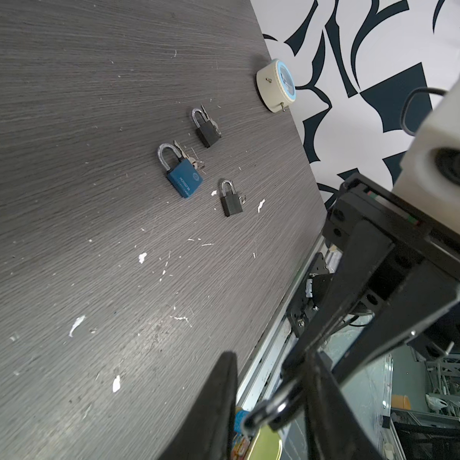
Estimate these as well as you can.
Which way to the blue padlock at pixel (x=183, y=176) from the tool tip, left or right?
left
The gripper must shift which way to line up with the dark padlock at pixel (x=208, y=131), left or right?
left
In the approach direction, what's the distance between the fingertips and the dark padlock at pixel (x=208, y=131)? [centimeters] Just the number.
32.6
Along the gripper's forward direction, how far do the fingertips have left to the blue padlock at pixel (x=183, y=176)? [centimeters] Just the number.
24.2
